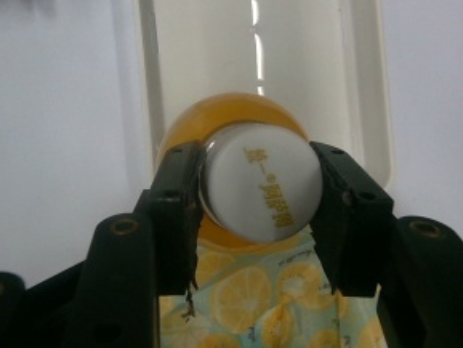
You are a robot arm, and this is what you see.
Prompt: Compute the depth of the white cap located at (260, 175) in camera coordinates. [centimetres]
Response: 9 centimetres

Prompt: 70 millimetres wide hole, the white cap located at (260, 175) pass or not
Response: yes

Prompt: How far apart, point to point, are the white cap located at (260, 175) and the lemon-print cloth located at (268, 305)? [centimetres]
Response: 18 centimetres

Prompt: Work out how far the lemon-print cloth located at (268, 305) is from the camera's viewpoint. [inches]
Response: 9 inches

